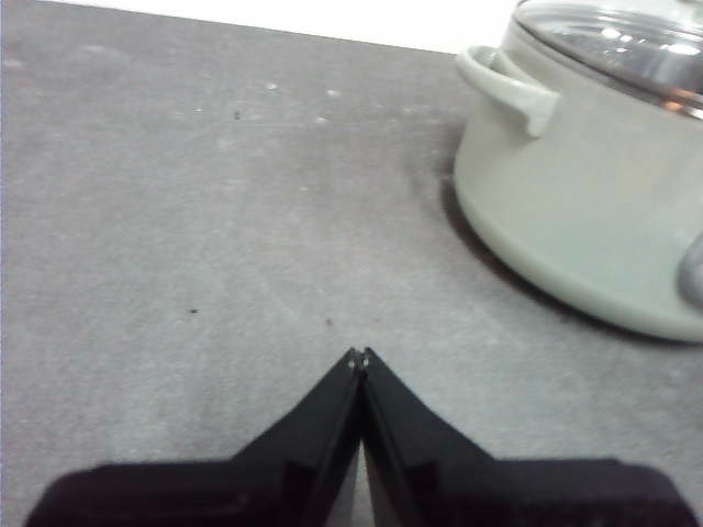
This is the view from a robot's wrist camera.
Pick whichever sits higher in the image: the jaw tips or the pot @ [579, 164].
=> the pot @ [579, 164]
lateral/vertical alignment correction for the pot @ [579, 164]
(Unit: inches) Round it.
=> 4 to the right, then 1 up
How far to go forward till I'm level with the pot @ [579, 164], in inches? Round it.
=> 5
